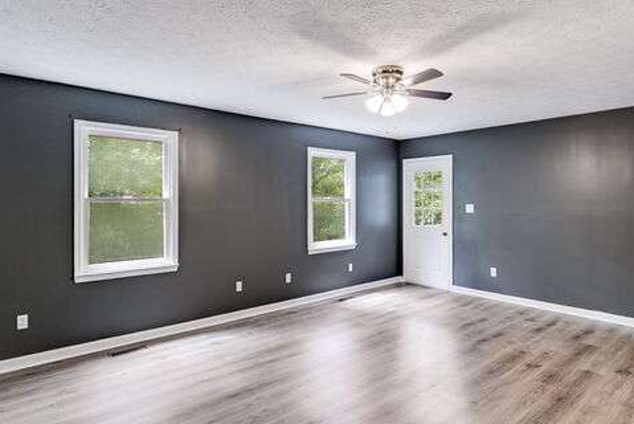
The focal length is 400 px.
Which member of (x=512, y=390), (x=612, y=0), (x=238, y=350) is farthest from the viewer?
(x=238, y=350)

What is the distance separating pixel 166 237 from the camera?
4.44 metres

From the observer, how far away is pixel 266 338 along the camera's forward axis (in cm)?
421

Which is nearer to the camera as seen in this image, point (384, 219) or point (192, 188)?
point (192, 188)

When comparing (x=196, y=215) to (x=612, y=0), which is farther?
(x=196, y=215)

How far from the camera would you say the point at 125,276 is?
161 inches

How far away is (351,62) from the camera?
3.07 m

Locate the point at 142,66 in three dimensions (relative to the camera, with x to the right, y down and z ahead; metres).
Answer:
(-1.41, -1.18, 3.26)

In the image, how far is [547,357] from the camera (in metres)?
3.65

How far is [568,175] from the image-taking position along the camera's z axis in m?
4.97

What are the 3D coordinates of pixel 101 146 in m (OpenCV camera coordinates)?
(-2.14, -0.66, 4.04)

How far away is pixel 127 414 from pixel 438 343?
277 centimetres

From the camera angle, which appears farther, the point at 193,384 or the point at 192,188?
the point at 192,188

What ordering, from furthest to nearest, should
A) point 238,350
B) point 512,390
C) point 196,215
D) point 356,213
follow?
point 356,213, point 196,215, point 238,350, point 512,390

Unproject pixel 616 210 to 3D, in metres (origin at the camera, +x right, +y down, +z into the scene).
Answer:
(3.52, -0.03, 4.59)

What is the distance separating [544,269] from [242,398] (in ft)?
13.9

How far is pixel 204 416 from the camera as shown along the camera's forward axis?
8.98 ft

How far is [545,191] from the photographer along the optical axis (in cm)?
519

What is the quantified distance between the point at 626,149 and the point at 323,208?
3.85 metres

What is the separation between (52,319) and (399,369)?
123 inches

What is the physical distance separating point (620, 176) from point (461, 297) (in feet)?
8.40

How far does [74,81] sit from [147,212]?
55.7 inches

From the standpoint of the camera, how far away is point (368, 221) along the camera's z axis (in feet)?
21.3
